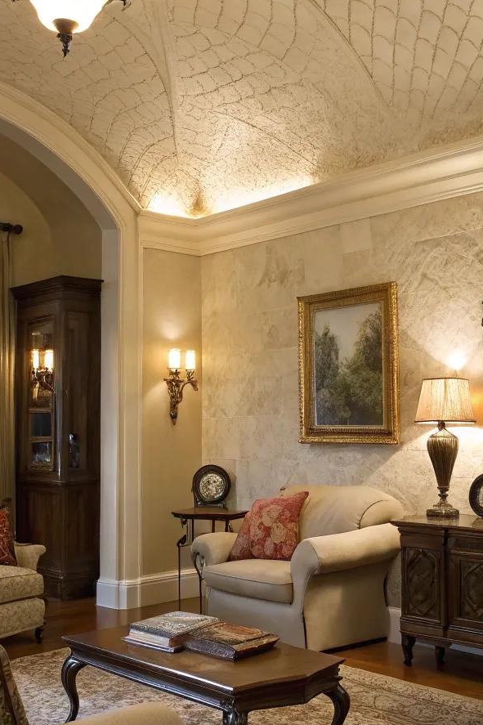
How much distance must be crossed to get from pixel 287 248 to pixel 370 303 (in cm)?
101

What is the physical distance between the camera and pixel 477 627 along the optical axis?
525cm

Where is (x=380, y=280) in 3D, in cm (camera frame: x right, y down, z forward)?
(96, -57, 648)

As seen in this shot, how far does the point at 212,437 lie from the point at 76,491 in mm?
1173

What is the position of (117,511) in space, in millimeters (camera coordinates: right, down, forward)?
(-955, 1132, 7423)

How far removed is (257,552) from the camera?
6201mm

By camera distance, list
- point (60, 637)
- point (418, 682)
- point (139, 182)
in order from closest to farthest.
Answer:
point (418, 682)
point (60, 637)
point (139, 182)

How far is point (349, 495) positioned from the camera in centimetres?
618

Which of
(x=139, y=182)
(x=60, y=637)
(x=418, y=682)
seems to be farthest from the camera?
(x=139, y=182)

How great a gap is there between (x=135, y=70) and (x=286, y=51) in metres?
1.21

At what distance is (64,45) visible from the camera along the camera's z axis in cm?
400

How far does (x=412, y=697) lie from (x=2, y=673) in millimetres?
3102

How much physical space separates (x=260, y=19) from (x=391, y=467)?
3.06 metres

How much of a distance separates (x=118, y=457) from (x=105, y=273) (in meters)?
1.48

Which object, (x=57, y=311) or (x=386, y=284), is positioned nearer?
(x=386, y=284)

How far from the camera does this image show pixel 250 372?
7.52 m

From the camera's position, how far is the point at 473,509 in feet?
18.5

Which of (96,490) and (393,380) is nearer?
(393,380)

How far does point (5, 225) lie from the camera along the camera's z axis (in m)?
8.20

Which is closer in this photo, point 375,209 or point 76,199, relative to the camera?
point 375,209

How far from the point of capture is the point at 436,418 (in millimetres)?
5619

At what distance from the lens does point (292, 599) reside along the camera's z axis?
5678 millimetres

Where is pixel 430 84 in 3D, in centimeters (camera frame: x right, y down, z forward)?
(120, -177, 585)
